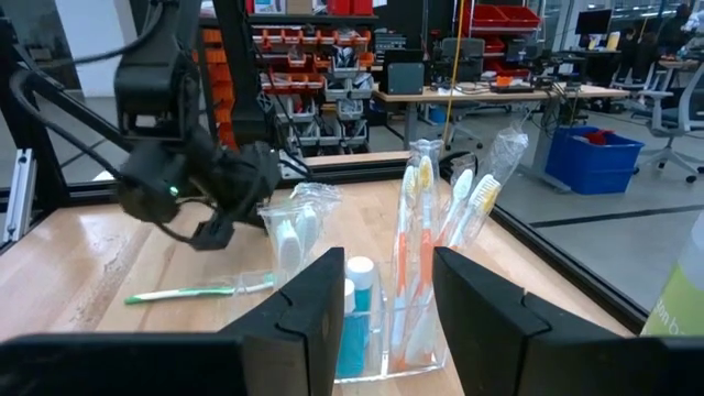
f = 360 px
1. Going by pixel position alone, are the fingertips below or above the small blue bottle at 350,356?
In the frame, the fingertips are above the small blue bottle at 350,356.
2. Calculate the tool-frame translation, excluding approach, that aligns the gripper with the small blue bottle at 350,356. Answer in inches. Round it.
Go 1 inch left and 7 inches down.
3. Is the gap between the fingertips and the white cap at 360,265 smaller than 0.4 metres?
yes
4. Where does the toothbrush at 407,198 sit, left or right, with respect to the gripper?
Right, that's it.
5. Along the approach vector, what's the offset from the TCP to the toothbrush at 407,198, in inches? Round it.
9 inches or so.
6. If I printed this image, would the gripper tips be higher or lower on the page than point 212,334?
The gripper tips are higher in the image.
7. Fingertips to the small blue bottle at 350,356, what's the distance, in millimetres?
approx 223 millimetres
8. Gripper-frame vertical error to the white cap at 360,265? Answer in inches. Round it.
Move the gripper 4 inches down.
